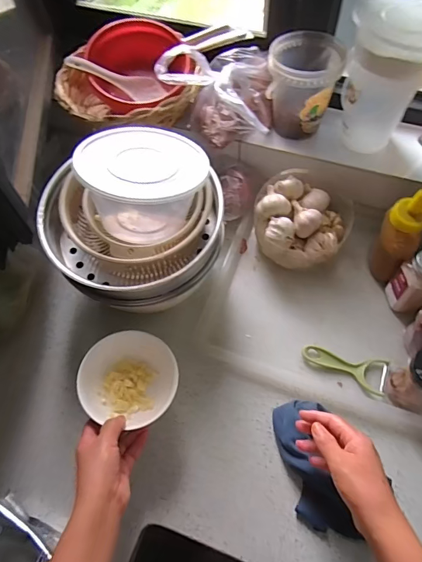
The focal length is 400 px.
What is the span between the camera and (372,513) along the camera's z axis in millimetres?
379

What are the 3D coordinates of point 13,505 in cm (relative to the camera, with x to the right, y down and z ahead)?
(-25.0, 28.3, 50.2)

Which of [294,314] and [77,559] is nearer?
[77,559]

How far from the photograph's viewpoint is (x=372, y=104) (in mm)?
624

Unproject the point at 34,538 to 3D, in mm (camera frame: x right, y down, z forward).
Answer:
(-203, 295, 455)

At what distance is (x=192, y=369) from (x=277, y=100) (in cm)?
47.4

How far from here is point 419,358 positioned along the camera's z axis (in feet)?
1.656

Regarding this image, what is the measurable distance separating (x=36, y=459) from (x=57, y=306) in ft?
0.791

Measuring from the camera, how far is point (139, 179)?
1.664 feet

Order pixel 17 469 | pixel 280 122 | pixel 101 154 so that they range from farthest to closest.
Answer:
pixel 280 122
pixel 17 469
pixel 101 154

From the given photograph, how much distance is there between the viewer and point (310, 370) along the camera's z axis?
2.011ft

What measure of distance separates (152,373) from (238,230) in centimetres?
31.2

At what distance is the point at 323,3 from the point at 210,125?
25.2cm

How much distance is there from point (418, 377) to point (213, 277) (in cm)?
34.4

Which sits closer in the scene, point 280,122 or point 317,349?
point 317,349

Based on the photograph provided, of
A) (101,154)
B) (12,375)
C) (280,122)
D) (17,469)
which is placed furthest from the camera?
(280,122)

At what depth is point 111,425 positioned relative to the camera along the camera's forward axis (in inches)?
18.30

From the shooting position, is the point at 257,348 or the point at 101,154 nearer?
the point at 101,154

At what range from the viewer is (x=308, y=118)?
67.1 centimetres

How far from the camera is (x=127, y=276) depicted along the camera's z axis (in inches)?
23.89

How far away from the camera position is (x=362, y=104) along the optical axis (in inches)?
24.65

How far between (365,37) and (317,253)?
12.15 inches

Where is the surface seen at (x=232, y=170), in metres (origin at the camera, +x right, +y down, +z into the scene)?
(0.039, -0.197, 0.711)
